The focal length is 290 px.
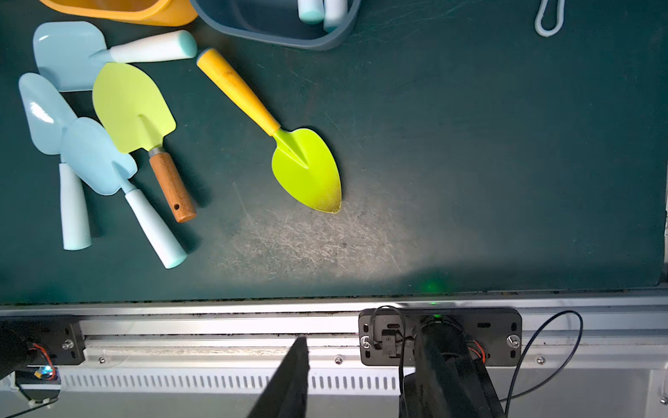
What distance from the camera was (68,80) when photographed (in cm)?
35.8

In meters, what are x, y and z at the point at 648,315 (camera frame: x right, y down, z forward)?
(0.377, 0.119, 0.319)

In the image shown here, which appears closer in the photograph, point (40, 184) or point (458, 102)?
point (458, 102)

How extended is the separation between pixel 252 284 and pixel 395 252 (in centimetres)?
19.2

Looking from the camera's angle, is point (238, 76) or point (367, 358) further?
point (367, 358)

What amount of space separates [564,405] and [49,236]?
719mm

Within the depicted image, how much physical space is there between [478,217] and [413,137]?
0.118 meters

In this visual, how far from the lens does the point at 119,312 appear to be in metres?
0.435

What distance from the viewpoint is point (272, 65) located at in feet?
1.068

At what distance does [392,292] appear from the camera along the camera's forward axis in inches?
14.39

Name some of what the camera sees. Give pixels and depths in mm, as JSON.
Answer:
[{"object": "metal rail", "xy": [301, 308], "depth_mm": 390}]

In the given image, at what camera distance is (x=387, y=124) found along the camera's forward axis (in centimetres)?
32.0

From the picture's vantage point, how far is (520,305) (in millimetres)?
340

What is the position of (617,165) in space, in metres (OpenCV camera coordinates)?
(0.314, -0.045, 0.290)

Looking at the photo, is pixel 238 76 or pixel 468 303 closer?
pixel 238 76

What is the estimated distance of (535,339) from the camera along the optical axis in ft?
1.137

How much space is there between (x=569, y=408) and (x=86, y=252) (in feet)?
2.206

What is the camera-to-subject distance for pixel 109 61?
344 millimetres
